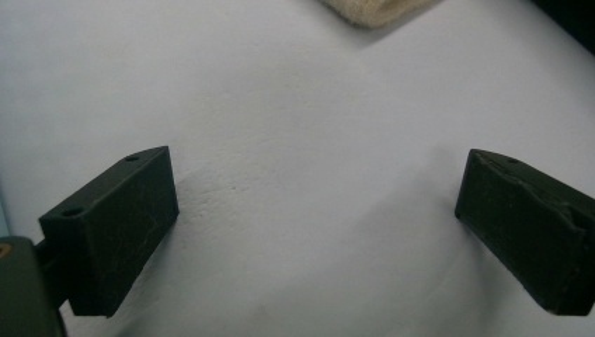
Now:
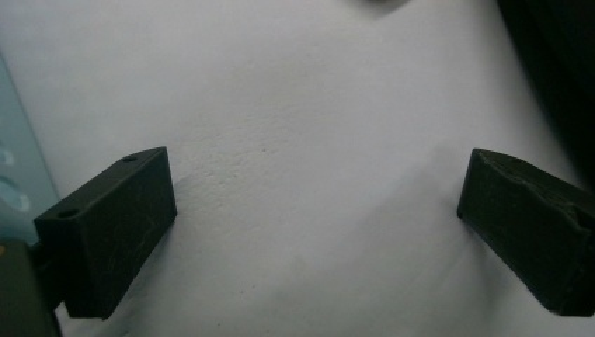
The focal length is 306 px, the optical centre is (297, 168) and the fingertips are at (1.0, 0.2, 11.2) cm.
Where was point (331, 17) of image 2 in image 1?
[315, 45]
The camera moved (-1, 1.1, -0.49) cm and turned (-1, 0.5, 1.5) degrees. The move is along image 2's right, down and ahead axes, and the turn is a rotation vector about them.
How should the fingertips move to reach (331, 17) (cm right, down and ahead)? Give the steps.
Same point in image 1: (315, 45)
Lens distortion: small
Without the rotation = (315, 45) rotated by (1, -0.5, -1.5) degrees = (309, 38)
Parallax in x = 309 − 331 = -22 px
Pixels from centre = 309 − 297 = 12 px
Depth = (focal length × move right − pixels from centre × move ahead) ÷ parallax = (306 × (-1) − 12 × (-0.49)) ÷ (-22) = (-306 − (-5.88)) ÷ (-22) = -300.12 ÷ (-22) = 13.6 cm
Right of the camera = (x − centre x) × depth ÷ focal length = (331 − 297) × 13.6 ÷ 306 = 1.5 cm
Down from the camera = (y − centre y) × depth ÷ focal length = (17 − 168) × 13.6 ÷ 306 = -6.7 cm
From the fingertips = (right, down, depth) − fingertips = (1.5, -6.7, 13.6) − (1.0, 0.2, 11.2) = (0.5, -6.9, 2.4) cm
Between the fingers? no
